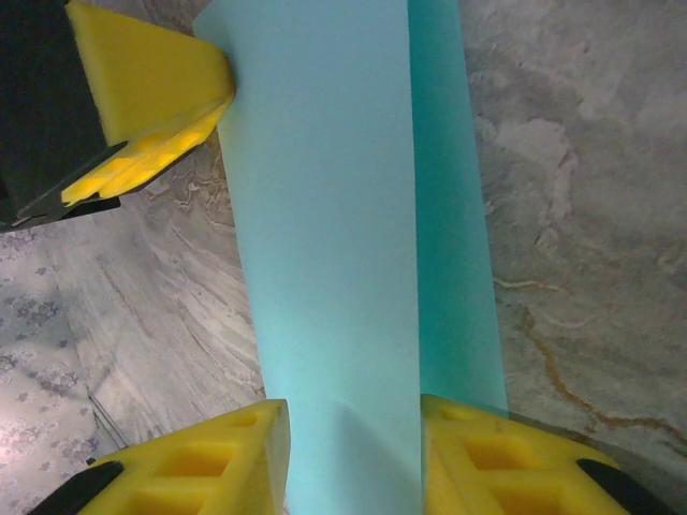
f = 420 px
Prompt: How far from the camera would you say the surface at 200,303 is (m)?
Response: The camera is 0.205 m from the surface at 200,303.

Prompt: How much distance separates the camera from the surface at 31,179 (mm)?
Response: 108 mm, roughly.

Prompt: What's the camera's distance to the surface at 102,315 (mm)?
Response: Around 409 mm.

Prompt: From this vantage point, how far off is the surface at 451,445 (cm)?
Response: Maybe 6.8 cm.

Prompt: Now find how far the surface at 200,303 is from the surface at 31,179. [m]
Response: I'd say 0.106 m.

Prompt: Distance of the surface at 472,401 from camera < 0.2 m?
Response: Yes

